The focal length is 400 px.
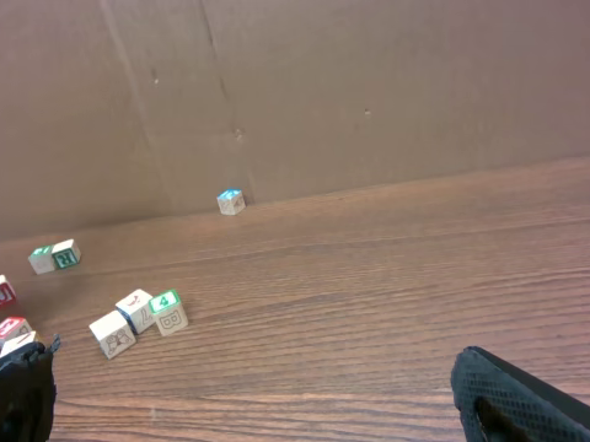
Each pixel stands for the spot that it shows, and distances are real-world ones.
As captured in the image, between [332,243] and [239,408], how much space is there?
0.24 m

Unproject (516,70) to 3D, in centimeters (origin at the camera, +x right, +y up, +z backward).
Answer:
(28.0, 19.1, -52.5)

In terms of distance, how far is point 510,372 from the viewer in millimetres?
82

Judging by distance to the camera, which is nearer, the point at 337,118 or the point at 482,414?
the point at 482,414

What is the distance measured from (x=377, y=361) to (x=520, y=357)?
0.10 m

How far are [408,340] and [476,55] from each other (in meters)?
0.39

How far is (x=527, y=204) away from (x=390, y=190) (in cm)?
17.1

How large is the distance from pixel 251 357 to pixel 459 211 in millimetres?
311

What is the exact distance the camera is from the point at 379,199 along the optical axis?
1.872ft

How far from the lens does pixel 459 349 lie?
31.7 centimetres

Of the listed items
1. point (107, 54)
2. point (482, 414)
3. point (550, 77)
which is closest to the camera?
point (482, 414)

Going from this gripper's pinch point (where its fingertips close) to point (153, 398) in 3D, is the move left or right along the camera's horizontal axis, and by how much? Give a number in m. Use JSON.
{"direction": "left", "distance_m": 0.111}

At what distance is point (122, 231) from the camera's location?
65.8 cm

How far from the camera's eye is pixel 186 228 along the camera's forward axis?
615mm

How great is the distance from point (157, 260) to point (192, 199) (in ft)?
0.52

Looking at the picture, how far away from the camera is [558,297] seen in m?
0.34

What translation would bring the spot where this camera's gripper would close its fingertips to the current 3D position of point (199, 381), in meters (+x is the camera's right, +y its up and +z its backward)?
(-0.074, -0.102, -0.240)

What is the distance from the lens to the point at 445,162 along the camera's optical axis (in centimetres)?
59.1

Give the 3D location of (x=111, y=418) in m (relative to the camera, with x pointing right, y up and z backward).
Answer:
(-0.151, -0.162, -0.315)

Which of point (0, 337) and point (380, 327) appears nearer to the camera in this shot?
point (380, 327)

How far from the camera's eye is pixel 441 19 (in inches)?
19.92

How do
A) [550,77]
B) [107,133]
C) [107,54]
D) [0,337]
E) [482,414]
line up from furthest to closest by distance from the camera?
[107,133]
[107,54]
[550,77]
[0,337]
[482,414]

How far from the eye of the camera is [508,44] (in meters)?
0.51

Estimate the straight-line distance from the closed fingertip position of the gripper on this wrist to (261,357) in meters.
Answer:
0.27

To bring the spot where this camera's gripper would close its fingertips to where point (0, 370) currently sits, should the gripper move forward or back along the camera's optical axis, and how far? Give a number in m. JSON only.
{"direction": "back", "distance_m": 0.024}

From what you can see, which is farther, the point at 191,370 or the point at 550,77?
the point at 550,77

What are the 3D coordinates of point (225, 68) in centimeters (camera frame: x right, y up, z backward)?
(-9.9, 21.7, -55.9)
